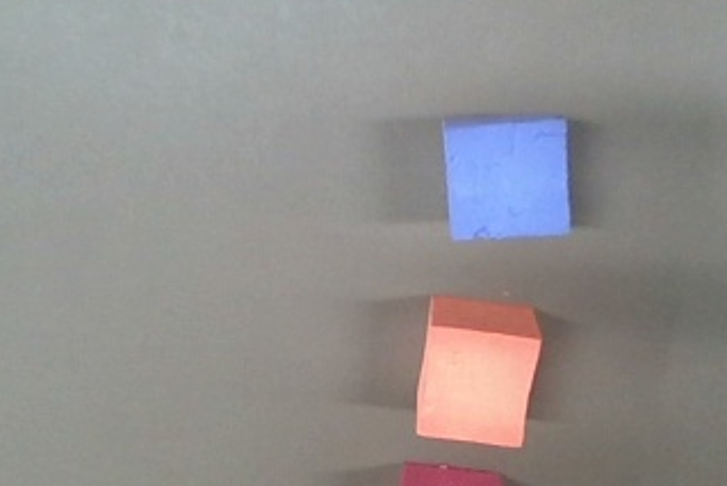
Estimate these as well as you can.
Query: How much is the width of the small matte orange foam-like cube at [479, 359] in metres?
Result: 0.060
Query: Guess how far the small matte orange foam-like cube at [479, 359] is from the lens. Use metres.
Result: 0.472
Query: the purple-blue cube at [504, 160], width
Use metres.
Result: 0.060
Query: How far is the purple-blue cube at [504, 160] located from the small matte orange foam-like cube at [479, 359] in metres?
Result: 0.107
